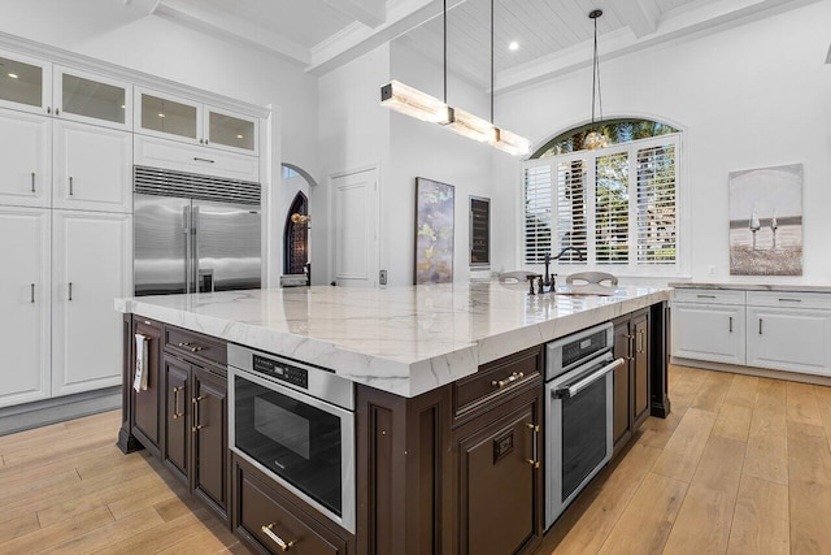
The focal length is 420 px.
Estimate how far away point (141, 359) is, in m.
2.141
